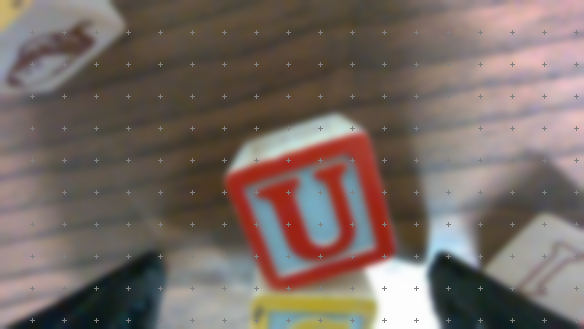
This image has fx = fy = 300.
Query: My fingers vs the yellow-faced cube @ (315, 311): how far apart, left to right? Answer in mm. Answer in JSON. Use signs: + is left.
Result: {"left_mm": -6}
